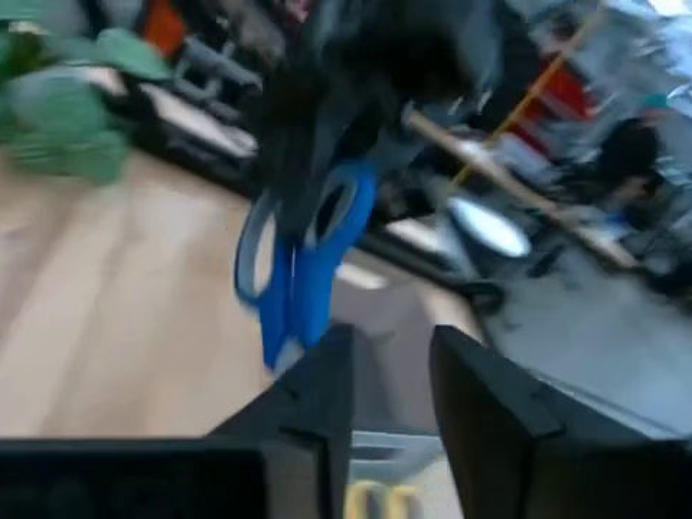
Question: Checking: how far is the point at (x=594, y=427) from my camera right now? A rough figure will do. Write numbers in words.
Answer: Six centimetres

Question: So how much further back is the point at (x=420, y=384) than the point at (x=131, y=450), then? A rough figure will do. Write numbers in words.
Answer: Forty-two centimetres

Question: Range to the scissors @ (x=300, y=281)? A rough figure will do. Write numbers in words.
Answer: Twenty-one centimetres

Question: Camera-wise, the point at (x=329, y=353) or the point at (x=688, y=64), which is closer?
Answer: The point at (x=329, y=353)

Question: what's the real distance the scissors @ (x=300, y=281) to the point at (x=420, y=384)
A rough figure will do. Write numbers in words.
Answer: Twenty-nine centimetres

Question: What is the direct line distance between the point at (x=449, y=378) and the point at (x=594, y=427)? A rough figure will do. Write numbers in words.
Answer: Three centimetres

Question: Depth of the point at (x=485, y=319) from the viewer? A rough figure will do. Write numbers in words.
Answer: Seventy-two centimetres

